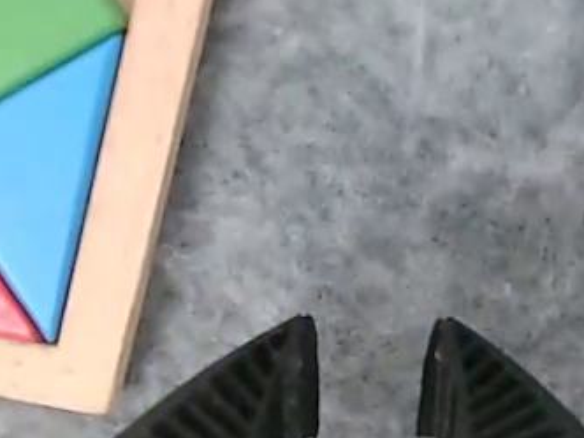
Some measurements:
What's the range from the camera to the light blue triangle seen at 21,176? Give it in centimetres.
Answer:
12.4cm
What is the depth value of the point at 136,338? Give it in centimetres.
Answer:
13.7cm
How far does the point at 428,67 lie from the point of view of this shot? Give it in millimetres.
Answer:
130mm
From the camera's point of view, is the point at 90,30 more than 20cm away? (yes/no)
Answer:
no
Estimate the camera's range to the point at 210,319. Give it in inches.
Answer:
5.4in
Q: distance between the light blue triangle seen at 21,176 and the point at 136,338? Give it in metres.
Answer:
0.033m
